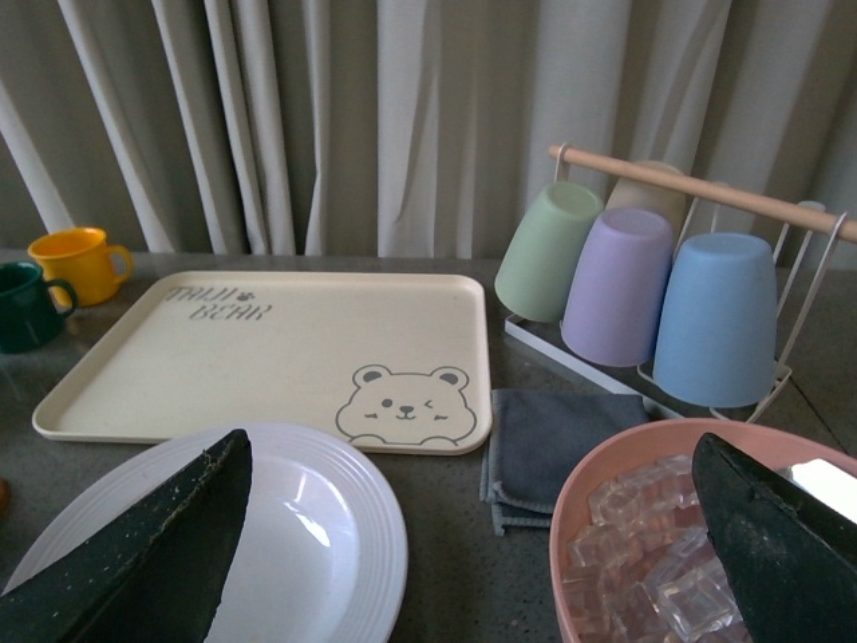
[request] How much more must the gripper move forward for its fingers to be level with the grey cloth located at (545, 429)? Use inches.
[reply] 9.5 in ahead.
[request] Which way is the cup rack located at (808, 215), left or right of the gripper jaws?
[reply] Looks like right.
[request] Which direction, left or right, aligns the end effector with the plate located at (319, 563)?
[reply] Confirmed: left.
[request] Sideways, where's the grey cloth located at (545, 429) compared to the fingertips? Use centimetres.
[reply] Approximately 8.1 cm right.
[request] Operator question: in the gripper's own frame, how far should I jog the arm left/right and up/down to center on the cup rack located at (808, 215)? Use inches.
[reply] Move the gripper 10.0 in right and 1.8 in down.
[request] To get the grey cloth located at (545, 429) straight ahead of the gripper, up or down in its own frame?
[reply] Move the gripper down.
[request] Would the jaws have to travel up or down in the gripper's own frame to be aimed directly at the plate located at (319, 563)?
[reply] To aim directly at the plate located at (319, 563), the end effector must shift, in its own frame, down.
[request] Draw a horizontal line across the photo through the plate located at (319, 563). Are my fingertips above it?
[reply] Yes.
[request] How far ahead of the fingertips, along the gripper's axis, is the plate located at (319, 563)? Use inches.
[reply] 5.3 in or so.
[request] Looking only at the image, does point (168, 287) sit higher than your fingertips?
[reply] Yes.
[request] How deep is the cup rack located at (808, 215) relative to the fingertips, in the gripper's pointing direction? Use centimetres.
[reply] 28.3 cm or so.
